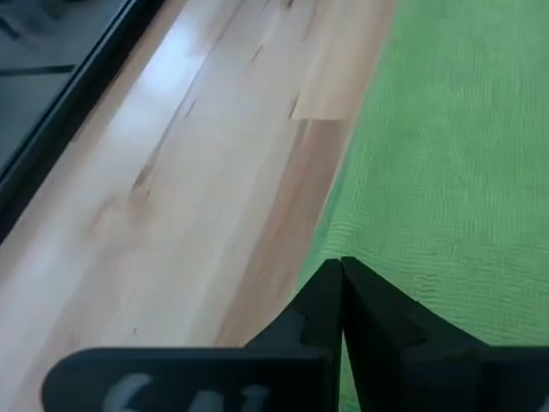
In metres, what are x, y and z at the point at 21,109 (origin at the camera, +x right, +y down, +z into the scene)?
(-1.532, -0.586, 2.360)

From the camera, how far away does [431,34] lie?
0.193 m

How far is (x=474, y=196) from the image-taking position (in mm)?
142

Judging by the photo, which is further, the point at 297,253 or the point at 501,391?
the point at 297,253

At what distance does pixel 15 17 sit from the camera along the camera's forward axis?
2.938 meters

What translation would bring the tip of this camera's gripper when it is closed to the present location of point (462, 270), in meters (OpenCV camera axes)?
(0.050, 0.003, 0.022)

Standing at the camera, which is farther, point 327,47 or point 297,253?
point 327,47

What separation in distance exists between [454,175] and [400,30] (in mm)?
103

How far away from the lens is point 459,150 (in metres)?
0.154

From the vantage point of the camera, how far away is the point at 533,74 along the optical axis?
15.5cm

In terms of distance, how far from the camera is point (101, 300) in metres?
0.205

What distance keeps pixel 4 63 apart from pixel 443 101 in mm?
3553

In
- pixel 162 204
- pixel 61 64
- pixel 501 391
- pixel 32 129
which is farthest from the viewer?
pixel 61 64

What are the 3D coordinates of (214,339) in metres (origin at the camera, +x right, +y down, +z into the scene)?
(-0.026, 0.059, 0.164)

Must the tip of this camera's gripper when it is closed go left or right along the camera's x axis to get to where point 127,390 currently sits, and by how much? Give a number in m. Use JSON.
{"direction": "left", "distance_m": 0.033}

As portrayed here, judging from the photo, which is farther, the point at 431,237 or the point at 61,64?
the point at 61,64

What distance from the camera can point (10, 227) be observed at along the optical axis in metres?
0.274

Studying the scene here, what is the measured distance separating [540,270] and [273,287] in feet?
0.336

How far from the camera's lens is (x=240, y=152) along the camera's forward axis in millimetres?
213

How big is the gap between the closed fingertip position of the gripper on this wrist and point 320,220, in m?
0.063

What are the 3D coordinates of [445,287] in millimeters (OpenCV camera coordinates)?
(63, 30, 130)

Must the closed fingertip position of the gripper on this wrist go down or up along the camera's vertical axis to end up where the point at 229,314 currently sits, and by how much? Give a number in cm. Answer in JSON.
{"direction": "down", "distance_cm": 2.8}

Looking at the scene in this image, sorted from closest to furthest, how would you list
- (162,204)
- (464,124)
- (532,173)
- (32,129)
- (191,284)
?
(532,173), (464,124), (191,284), (162,204), (32,129)

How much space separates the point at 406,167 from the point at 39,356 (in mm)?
212

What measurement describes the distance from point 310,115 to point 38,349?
19.5 cm

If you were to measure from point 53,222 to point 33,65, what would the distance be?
117.00 inches

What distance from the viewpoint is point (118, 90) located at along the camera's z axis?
30.7 centimetres
